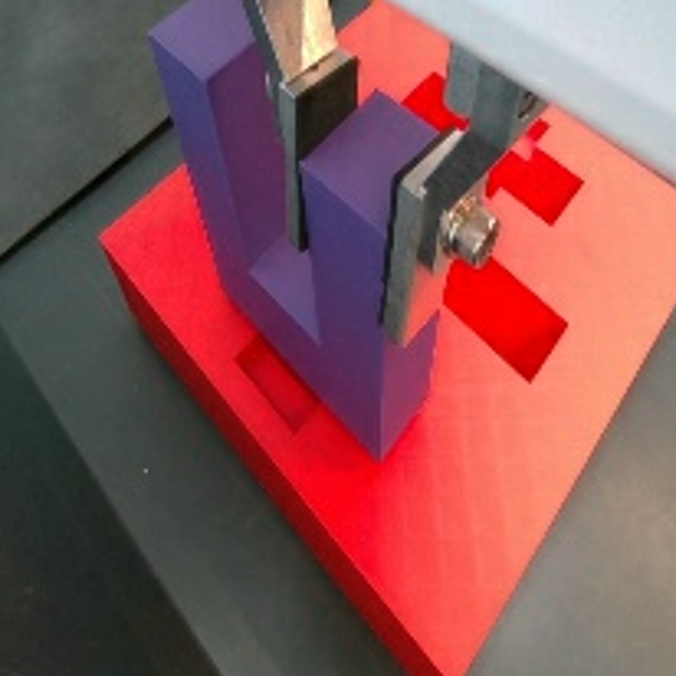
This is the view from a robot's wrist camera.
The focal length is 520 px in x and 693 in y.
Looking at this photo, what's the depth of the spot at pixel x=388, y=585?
7.5in.
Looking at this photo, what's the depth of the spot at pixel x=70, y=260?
12.9in.
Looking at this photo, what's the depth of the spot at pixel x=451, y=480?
8.2in.
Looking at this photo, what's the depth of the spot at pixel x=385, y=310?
5.4in.
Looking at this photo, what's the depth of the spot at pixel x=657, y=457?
10.6in.
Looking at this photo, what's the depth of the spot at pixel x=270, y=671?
8.9in.
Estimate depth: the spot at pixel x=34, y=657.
5.7in.
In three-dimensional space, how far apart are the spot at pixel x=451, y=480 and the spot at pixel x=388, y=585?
1.6in.
